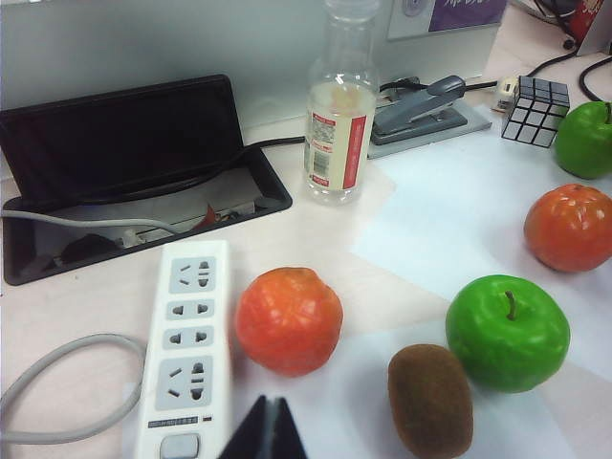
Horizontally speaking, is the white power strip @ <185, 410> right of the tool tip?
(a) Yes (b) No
(b) No
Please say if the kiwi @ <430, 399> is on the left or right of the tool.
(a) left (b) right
(b) right
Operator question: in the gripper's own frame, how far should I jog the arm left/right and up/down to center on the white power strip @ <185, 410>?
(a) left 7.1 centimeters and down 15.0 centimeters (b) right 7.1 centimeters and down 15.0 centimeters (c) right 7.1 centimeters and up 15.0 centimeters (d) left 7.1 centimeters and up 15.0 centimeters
(a) left 7.1 centimeters and down 15.0 centimeters
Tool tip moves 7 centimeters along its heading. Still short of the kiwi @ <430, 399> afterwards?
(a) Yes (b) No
(a) Yes
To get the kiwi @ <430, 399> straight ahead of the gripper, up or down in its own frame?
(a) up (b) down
(b) down
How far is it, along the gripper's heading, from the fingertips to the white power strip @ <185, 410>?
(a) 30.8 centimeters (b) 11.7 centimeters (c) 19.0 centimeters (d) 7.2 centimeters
(b) 11.7 centimeters
